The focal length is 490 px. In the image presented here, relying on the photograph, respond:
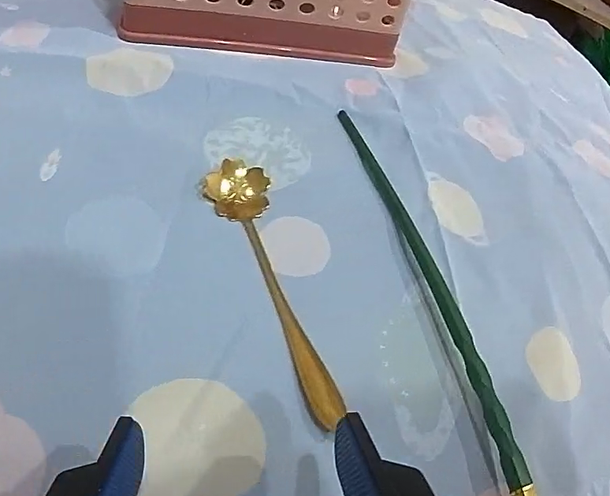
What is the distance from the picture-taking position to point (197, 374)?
0.153 metres

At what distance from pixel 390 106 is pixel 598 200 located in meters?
0.153

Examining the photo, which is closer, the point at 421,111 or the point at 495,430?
the point at 495,430

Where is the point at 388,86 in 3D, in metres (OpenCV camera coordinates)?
(0.054, -0.102, 0.291)

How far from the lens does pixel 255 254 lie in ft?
0.622

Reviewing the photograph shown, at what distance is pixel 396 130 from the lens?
0.855ft

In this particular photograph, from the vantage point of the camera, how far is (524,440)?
165mm

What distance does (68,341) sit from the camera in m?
0.148

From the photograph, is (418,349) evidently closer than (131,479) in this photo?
No

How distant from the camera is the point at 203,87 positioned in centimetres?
24.8

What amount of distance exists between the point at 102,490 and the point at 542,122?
0.357 meters

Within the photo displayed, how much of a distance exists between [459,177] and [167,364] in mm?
179

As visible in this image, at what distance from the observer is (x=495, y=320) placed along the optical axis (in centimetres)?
19.7

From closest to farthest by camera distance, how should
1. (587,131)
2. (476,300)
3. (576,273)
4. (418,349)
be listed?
(418,349) < (476,300) < (576,273) < (587,131)

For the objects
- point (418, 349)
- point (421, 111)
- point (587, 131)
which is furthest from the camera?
point (587, 131)

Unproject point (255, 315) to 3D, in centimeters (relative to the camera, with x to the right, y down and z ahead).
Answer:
(-1.8, 2.4, 17.3)

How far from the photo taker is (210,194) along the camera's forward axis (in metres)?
0.199

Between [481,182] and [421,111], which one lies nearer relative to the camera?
[481,182]

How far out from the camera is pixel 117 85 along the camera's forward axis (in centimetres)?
23.5

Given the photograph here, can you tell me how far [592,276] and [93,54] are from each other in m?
0.306

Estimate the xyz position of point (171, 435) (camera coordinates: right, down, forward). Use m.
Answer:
(-0.041, 0.058, 0.138)

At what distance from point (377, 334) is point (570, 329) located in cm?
10.5

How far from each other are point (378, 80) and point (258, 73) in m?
0.078
